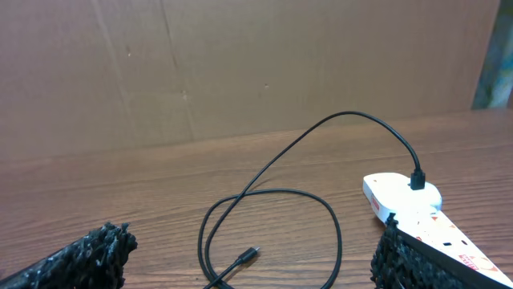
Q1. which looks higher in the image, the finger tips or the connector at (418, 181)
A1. The connector at (418, 181) is higher in the image.

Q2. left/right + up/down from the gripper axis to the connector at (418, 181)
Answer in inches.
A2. Move 7.1 in to the right and 3.4 in down.

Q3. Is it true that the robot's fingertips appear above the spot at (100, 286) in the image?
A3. Yes.

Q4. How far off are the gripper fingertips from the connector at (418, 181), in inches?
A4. I estimate 10.5 in.

